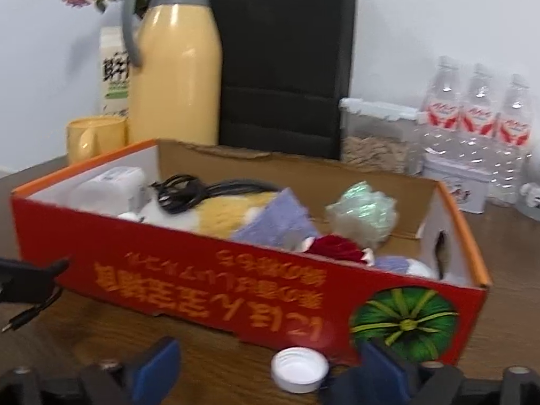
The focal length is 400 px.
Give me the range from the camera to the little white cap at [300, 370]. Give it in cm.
Approximately 21.4 cm
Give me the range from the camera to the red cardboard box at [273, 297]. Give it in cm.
Approximately 22.0 cm
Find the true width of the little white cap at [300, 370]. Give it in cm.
Approximately 3.2 cm
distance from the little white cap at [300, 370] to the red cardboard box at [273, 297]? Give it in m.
Approximately 0.043 m
